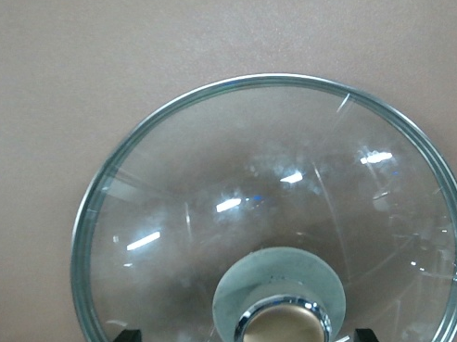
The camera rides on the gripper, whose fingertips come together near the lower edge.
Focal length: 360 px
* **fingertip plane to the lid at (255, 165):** 49mm
